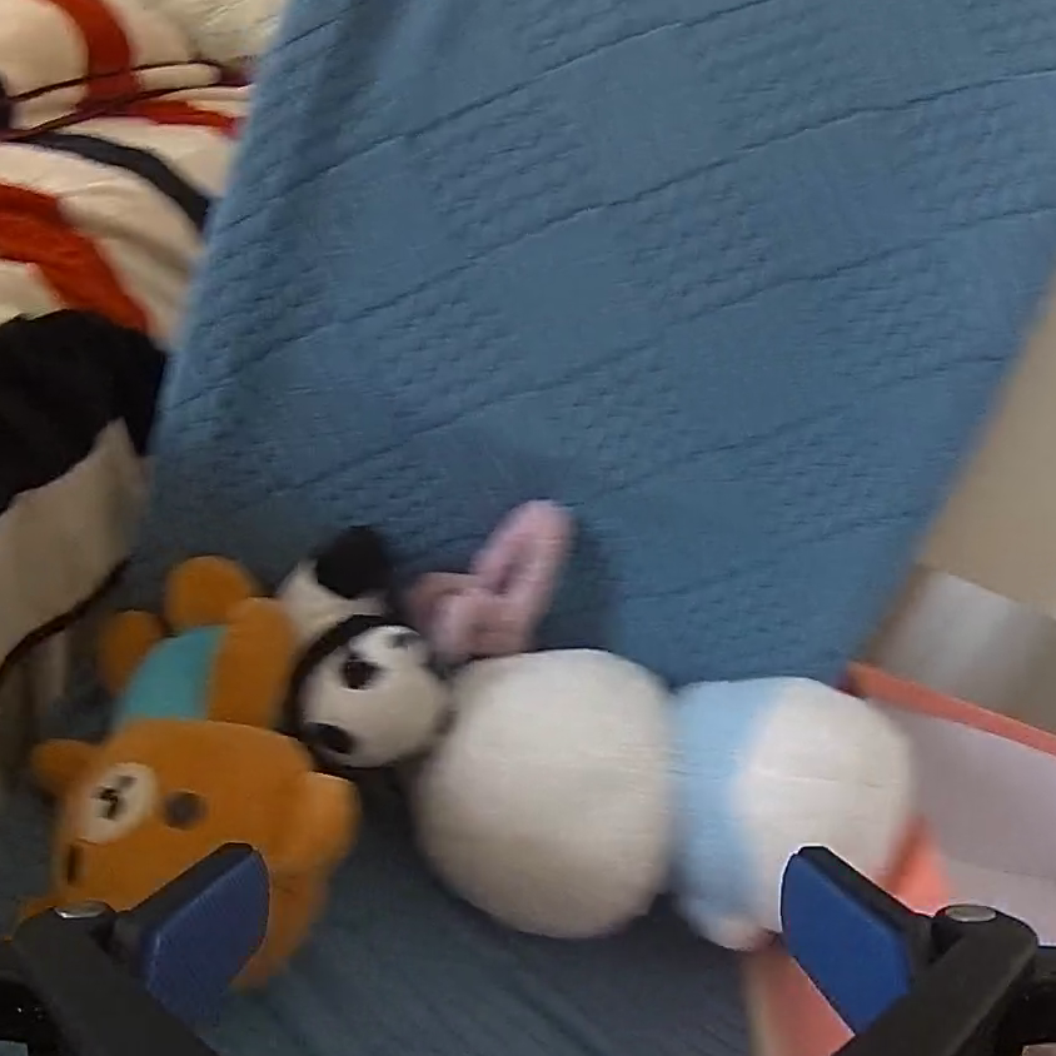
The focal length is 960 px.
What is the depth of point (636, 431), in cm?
43.6
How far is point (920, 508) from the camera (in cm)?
43.8
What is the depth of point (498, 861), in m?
0.413
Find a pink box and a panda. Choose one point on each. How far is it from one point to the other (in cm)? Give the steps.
Pink box: at (1031, 823), depth ≈ 60.3 cm
Panda: at (372, 698), depth ≈ 39.5 cm
Offset across the image ≈ 42.9 cm
Depth offset = 60.3 − 39.5 = 20.8 cm
Distance = √(offset across the image² + depth offset²) = √(42.9² + 20.8²) = 47.7 cm
